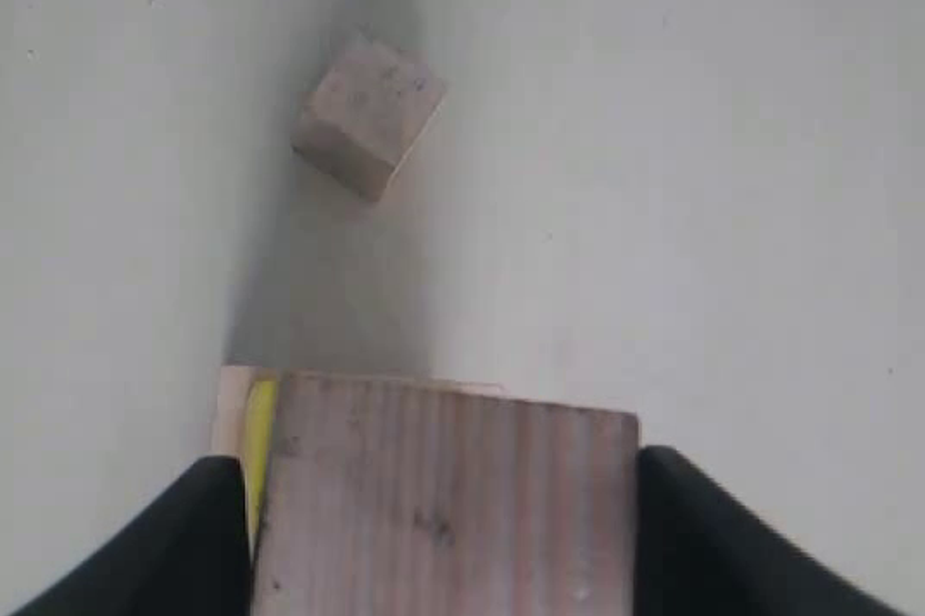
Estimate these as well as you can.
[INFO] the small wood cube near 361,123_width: 1.5 inches.
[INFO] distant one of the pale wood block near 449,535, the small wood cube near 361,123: The small wood cube.
